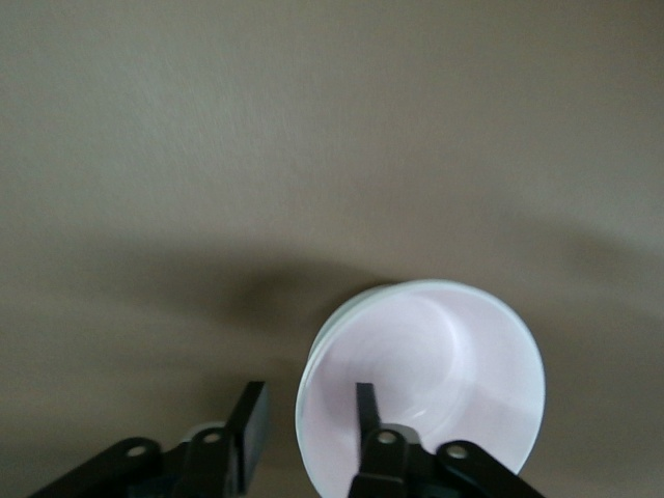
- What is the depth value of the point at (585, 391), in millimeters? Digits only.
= 266
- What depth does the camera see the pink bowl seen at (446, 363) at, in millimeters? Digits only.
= 224
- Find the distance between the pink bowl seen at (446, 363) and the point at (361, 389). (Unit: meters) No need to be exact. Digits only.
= 0.09
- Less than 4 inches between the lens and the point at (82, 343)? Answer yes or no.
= no
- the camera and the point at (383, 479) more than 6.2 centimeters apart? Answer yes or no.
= yes
